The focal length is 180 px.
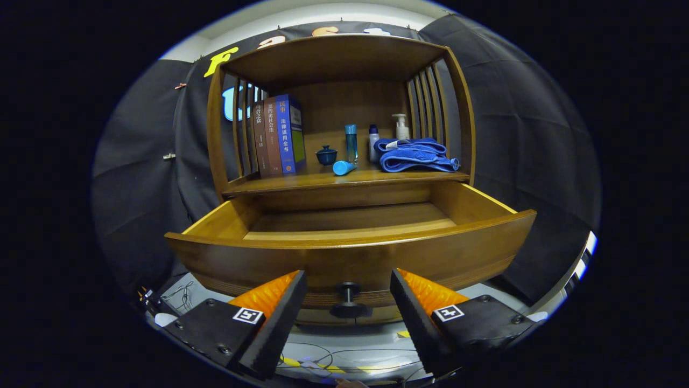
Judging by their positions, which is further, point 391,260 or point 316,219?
point 316,219

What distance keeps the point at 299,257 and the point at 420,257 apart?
0.346ft

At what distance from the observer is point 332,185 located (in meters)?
0.312

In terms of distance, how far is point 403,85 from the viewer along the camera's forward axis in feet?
1.722

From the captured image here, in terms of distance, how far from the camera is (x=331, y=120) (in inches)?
23.02

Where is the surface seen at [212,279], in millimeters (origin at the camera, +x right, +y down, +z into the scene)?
(-176, 116, 154)

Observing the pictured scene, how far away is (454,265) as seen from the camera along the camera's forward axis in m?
0.145

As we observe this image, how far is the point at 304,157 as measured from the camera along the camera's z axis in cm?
61.1

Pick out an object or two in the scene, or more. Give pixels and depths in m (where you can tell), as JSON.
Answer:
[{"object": "small dark blue lidded cup", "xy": [326, 155], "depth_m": 0.518}, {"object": "countertop", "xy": [323, 182], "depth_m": 0.323}, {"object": "light blue tube", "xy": [343, 167], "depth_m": 0.363}, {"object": "dark round knob", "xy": [349, 299]}, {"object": "blue cap", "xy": [373, 130], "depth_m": 0.514}, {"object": "tall blue bottle", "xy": [351, 143], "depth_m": 0.532}]

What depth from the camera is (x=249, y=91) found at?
38.5 cm

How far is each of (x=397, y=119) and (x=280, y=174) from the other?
429mm

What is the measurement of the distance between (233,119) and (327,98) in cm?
36.4

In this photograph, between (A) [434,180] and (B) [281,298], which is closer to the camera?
(B) [281,298]

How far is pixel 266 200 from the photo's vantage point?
0.437 metres

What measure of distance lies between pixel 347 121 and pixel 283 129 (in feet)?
0.848

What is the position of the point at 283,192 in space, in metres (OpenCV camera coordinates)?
(-0.121, -0.019, 0.312)

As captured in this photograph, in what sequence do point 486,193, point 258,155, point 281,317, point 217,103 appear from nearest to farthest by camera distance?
point 281,317
point 217,103
point 258,155
point 486,193

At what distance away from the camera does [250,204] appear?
15.10 inches
